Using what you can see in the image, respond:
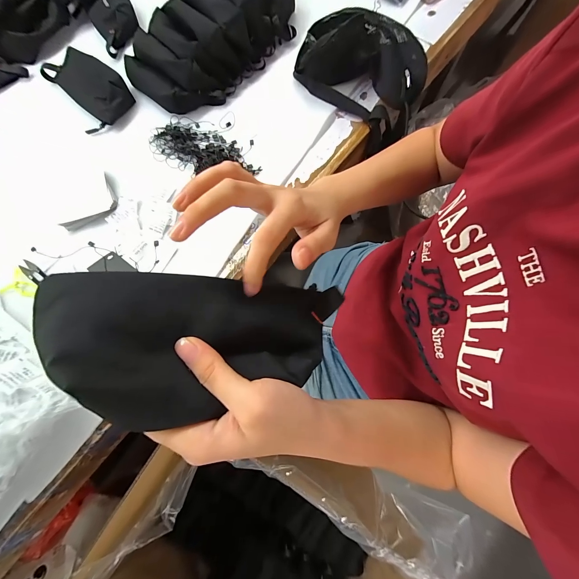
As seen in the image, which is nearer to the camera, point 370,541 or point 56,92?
point 370,541

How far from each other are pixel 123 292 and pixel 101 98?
1.854 ft

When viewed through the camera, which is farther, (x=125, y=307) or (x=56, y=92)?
(x=56, y=92)

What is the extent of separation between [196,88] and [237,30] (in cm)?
13.1

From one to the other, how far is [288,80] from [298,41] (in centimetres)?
9.9

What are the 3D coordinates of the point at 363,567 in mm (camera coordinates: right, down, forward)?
(203, 767, 724)

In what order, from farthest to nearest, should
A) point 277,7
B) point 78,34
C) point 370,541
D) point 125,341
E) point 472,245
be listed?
point 78,34 > point 277,7 > point 370,541 > point 472,245 > point 125,341

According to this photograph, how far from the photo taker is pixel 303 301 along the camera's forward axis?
0.736 feet

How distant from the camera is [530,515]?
172 mm

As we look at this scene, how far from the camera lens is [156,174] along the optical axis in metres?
0.489

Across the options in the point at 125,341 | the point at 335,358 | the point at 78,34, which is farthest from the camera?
the point at 78,34

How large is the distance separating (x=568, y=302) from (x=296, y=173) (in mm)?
427

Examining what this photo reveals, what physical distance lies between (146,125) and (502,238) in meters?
0.608

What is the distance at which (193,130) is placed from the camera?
511mm

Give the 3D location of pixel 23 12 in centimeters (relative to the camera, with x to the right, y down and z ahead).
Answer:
(-55.1, -57.3, 53.8)

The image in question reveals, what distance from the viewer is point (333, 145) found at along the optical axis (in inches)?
19.78

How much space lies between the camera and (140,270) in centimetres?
44.3

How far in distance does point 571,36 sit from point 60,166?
717 millimetres

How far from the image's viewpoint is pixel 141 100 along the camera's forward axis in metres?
0.536

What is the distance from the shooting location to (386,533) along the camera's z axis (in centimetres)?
49.0

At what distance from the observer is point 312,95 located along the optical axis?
0.521 meters

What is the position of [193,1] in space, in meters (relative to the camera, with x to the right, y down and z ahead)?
(-0.178, -0.530, 0.481)

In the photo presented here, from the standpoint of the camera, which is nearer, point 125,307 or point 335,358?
point 125,307
